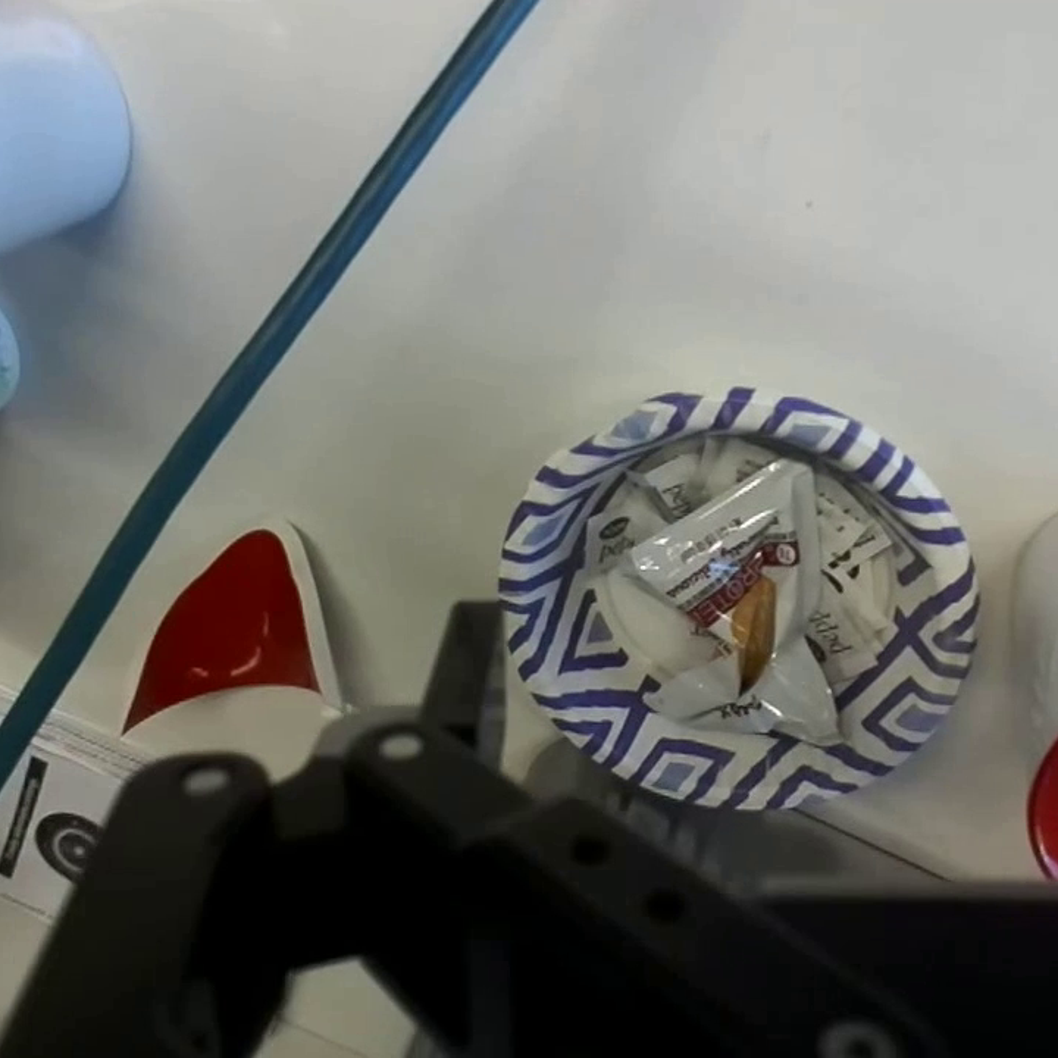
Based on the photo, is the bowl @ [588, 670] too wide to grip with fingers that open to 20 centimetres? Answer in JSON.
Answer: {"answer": false}
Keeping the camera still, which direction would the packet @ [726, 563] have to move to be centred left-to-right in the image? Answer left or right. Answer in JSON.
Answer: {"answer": "left"}
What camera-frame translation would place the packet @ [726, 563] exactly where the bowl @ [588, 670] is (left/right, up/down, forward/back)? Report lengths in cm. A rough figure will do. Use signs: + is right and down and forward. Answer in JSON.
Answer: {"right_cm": -4, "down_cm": 4, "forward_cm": 3}
